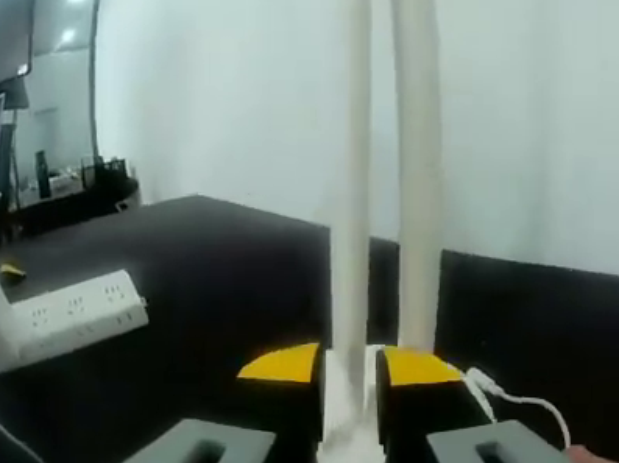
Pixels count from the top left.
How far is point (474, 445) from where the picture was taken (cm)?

5.3 cm.

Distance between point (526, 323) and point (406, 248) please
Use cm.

18.7 cm.

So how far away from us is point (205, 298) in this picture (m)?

0.341 m.

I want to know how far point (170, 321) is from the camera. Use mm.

297 mm.

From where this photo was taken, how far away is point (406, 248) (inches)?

5.2 in.

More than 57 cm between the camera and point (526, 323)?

No.

